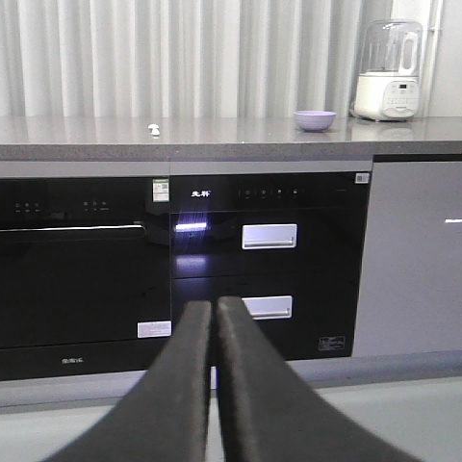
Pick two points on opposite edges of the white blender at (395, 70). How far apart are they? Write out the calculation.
True size: about 21.6 cm
Edge pixels: (359, 69), (419, 72)
Size in the image = sqrt((419 - 359)^2 + (72 - 69)^2) = 60 px
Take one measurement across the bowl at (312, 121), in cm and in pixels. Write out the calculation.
True size: about 11.4 cm
Edge pixels: (295, 121), (333, 121)
Size in the image = 333 - 295 = 38 px
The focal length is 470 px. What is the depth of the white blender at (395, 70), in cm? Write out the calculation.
Depth = focal length * true size / size in the image = 470 * 21.6 / 60 = 169.2 cm
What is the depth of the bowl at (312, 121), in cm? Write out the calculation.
Depth = focal length * true size / size in the image = 470 * 11.4 / 38 = 141.0 cm
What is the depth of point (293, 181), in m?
1.343
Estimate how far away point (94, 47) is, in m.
1.754
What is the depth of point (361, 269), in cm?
146.3
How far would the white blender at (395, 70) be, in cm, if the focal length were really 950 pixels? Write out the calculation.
Depth = focal length * true size / size in the image = 950 * 21.6 / 60 = 342.0 cm
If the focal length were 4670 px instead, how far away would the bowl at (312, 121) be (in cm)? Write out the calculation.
Depth = focal length * true size / size in the image = 4670 * 11.4 / 38 = 1401.0 cm
